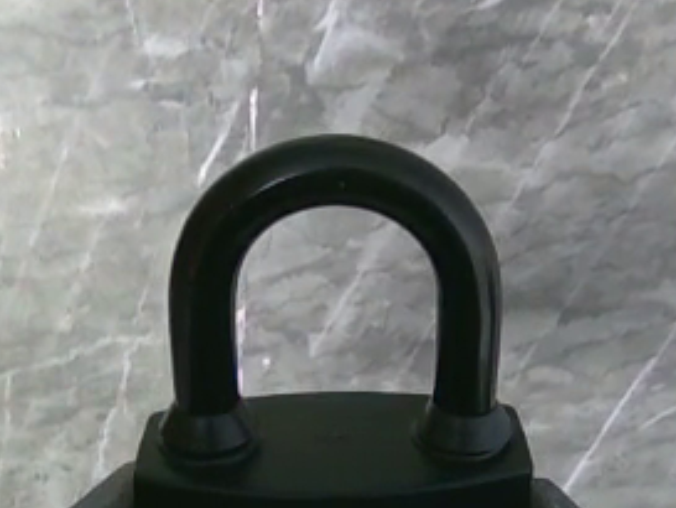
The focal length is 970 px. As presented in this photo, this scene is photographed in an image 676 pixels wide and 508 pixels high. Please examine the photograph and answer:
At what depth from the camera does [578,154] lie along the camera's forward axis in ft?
0.924

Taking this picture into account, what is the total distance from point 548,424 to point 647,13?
134mm

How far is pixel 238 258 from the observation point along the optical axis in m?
0.126

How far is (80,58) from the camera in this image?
9.92 inches

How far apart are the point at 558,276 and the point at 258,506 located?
19.2cm

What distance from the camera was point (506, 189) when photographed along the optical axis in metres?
0.283

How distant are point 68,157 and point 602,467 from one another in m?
0.203

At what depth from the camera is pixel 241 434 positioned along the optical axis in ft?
0.433

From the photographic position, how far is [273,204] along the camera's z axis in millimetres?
122

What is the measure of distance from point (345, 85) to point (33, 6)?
79 millimetres

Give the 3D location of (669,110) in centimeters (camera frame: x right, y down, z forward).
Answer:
(9.5, -4.1, 28.0)

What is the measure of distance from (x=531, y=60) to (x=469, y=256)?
0.157 m

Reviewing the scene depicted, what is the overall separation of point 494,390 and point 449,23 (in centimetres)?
15.1

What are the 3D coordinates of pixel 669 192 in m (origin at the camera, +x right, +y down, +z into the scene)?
(0.100, -0.018, 0.291)

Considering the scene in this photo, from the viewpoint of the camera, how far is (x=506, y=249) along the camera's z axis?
0.291 metres

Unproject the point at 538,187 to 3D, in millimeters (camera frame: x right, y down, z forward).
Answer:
(59, -19, 284)

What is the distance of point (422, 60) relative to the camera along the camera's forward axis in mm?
264

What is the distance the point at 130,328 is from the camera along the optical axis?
0.284 meters

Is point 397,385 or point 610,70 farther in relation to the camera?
point 397,385
